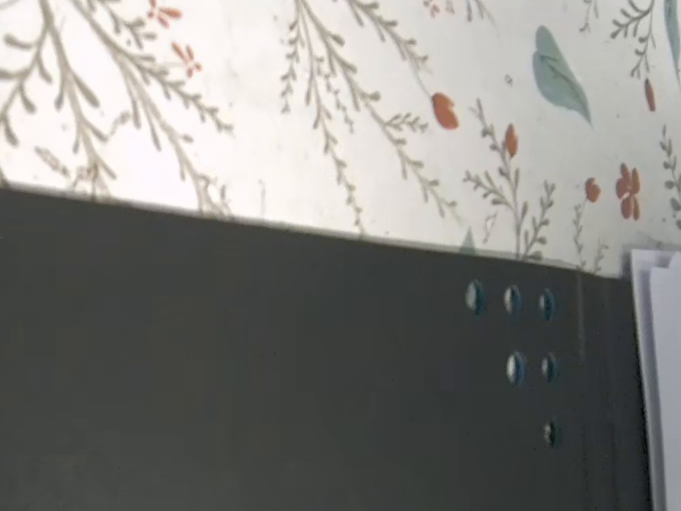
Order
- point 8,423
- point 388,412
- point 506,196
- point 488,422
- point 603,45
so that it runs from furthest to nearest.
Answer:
point 603,45
point 506,196
point 488,422
point 388,412
point 8,423

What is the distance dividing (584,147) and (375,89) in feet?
0.295

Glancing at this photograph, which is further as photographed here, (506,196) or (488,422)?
(506,196)

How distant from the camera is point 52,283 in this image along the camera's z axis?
0.090m

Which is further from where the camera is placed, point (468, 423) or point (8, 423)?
point (468, 423)

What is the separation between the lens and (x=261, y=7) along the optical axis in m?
0.135

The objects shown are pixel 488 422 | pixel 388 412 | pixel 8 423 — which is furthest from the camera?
pixel 488 422

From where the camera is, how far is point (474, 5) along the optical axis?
19.2 centimetres

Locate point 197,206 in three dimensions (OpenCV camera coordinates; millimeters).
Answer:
(-24, -8, 115)

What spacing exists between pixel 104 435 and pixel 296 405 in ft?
0.132

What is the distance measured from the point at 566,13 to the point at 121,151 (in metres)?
0.159

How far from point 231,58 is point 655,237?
0.567ft

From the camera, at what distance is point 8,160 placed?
3.52 inches

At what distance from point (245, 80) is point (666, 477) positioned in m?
0.171

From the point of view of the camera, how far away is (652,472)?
225 mm

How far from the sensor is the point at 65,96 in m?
0.099

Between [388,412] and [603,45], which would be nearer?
[388,412]

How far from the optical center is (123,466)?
0.093 metres

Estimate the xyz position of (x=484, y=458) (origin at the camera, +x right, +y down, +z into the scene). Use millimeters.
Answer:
(30, 43, 164)

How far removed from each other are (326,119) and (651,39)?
0.539ft

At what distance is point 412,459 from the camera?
14.5 centimetres

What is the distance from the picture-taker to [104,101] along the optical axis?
0.104 meters

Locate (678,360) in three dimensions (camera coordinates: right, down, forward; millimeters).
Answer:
(96, 33, 244)
